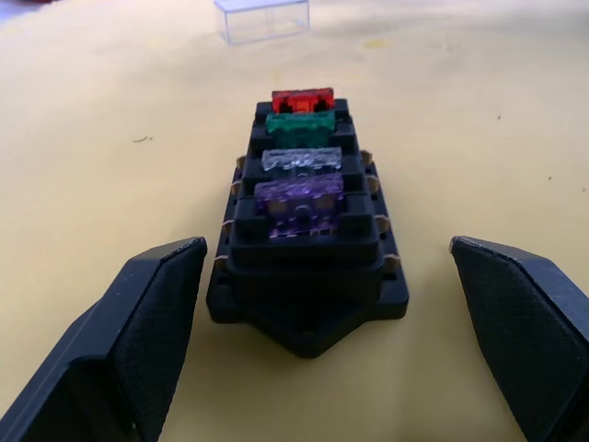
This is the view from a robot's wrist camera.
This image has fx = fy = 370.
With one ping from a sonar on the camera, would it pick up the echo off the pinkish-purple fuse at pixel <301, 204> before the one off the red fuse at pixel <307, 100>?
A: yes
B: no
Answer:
A
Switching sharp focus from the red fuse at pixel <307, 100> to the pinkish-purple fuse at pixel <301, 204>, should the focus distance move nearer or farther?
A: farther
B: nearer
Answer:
B
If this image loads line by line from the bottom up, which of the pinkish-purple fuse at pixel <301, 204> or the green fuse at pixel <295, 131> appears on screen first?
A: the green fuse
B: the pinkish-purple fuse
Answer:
B
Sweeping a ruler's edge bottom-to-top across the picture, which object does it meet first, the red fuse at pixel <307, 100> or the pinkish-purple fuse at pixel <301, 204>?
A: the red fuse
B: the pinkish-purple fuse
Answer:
B
